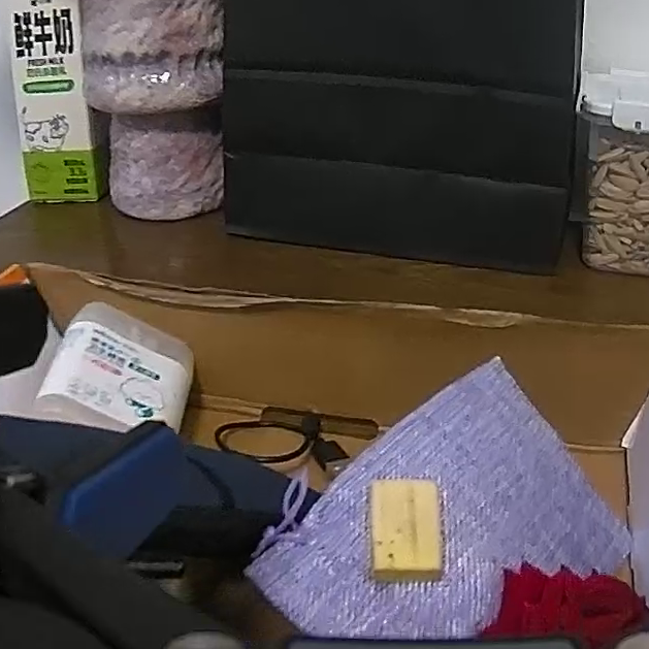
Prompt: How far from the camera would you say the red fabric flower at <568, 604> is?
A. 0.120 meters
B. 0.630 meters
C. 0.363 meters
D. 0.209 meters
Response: D

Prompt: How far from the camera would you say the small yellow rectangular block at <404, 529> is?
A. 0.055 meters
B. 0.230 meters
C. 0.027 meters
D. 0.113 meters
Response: B

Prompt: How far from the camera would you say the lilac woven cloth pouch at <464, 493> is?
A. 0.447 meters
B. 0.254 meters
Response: B

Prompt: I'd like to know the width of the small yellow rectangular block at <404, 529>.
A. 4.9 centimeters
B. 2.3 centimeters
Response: B

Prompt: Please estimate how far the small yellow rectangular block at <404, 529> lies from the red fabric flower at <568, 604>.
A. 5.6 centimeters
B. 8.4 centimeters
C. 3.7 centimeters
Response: A

